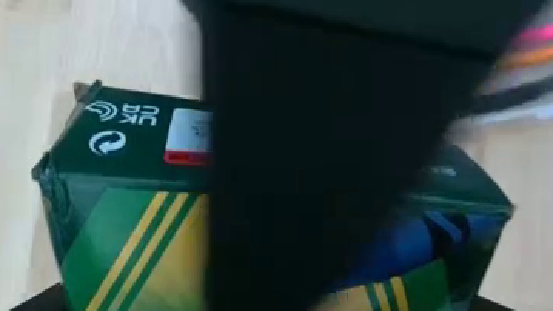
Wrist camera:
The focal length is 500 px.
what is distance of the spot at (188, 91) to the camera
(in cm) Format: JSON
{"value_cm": 30.5}

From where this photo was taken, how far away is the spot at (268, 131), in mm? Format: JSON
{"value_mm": 50}

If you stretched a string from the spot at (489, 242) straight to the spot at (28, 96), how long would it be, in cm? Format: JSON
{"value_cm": 28.9}

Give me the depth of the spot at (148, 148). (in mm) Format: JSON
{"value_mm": 72}

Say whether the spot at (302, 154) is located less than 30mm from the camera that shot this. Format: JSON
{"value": false}

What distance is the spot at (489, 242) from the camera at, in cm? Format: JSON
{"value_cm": 7.7}

